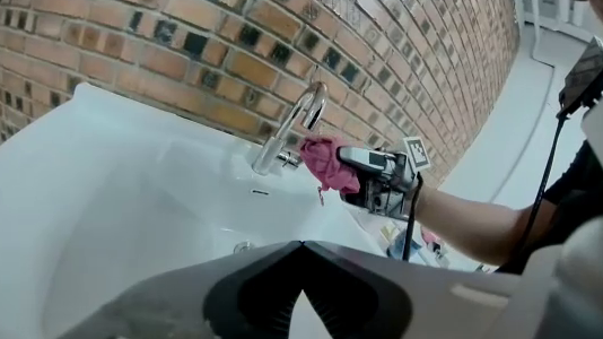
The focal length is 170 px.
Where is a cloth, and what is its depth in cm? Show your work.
Position in the image: (334, 175)
Edge pixels: (316, 136), (339, 192)
Span in pixels = sqrt((339 - 316)**2 + (192 - 136)**2) = 61 px
Real span ~ 9.7 cm
Distance from the camera = focal length * real span / span in pixels = 170 * 9.7 / 61 = 27.0 cm
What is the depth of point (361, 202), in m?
0.301
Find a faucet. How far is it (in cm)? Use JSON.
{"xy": [274, 145], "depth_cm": 39.5}
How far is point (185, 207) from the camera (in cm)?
31.9
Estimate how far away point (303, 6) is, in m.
0.310
